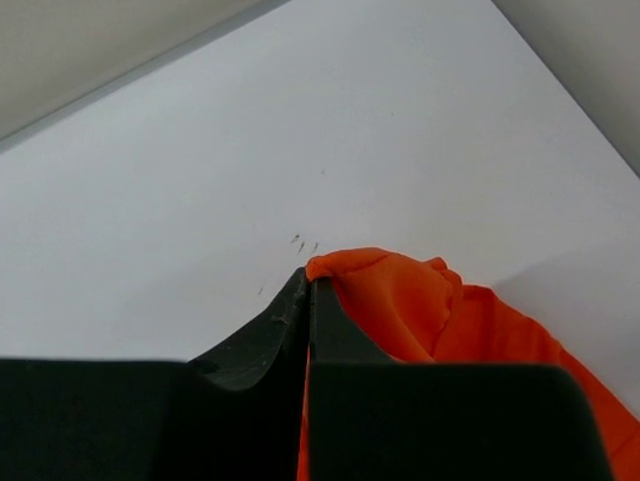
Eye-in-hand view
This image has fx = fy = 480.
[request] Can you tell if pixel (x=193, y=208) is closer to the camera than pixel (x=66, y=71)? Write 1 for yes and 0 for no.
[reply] 1
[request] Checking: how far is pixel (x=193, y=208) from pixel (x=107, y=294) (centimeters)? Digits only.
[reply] 12
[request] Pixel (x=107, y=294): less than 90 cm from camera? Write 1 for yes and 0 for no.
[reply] 1
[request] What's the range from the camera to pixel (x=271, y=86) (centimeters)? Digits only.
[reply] 53
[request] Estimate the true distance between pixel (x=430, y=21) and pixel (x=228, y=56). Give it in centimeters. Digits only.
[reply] 24
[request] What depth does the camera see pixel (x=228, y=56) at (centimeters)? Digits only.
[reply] 56
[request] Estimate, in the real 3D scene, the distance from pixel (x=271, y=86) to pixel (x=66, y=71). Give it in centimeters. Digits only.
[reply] 26
